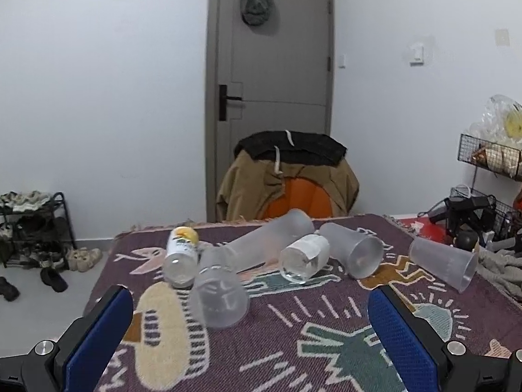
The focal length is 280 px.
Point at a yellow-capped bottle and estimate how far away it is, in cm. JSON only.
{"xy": [180, 255], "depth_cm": 46.7}
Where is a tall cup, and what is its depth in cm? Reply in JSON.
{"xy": [269, 239], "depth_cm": 54.5}
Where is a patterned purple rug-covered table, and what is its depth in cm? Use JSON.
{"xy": [292, 382], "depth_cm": 29.8}
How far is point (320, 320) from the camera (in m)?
0.404
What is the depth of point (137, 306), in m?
0.414
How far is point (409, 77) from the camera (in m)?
1.103
